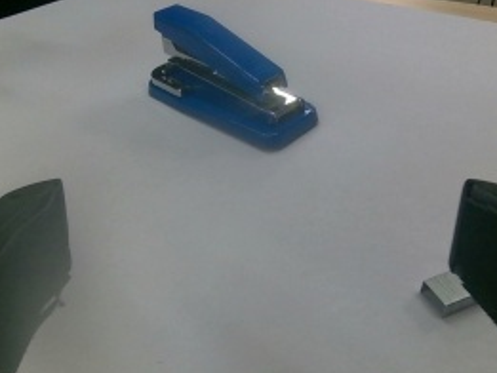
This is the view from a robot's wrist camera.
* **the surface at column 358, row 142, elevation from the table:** 0cm
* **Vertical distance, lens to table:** 15cm
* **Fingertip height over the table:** 8cm
